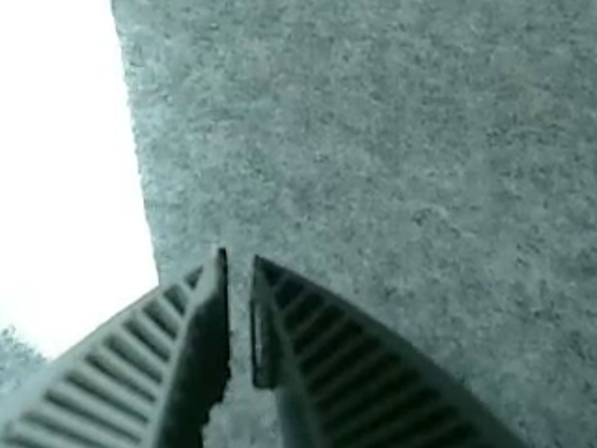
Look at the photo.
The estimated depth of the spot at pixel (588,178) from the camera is 0.268 meters.
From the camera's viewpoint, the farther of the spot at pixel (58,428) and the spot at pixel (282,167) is the spot at pixel (282,167).
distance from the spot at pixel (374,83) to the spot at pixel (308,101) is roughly 0.024 meters
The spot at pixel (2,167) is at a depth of 0.248 meters.
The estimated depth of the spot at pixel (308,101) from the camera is 0.269 meters.
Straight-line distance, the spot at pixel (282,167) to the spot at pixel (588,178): 0.098 meters.
